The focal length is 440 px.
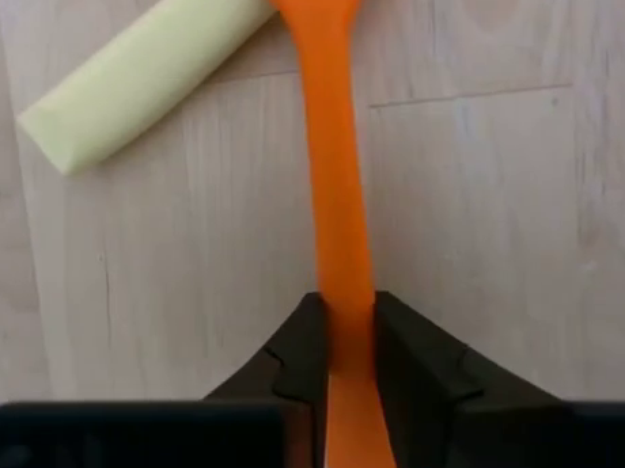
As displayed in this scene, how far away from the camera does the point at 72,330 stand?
88 mm

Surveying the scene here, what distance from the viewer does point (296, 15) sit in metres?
0.07

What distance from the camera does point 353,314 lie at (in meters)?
0.08

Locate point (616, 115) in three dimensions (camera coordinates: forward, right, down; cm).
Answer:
(7.4, 5.1, -2.0)

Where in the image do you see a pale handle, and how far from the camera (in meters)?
[139, 78], 0.076 meters

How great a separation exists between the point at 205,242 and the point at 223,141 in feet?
0.06

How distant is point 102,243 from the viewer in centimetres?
8.1

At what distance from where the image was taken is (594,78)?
0.07 m

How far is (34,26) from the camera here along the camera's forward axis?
76 millimetres

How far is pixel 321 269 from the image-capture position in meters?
0.08

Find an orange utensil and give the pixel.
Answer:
(334, 193)

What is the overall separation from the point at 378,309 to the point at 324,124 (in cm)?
3.5

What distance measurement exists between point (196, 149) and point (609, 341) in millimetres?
83

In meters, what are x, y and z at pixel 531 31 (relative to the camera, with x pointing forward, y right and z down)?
(0.073, 0.036, -0.033)

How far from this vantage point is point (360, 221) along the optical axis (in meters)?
0.08

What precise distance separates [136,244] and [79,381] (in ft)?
0.11
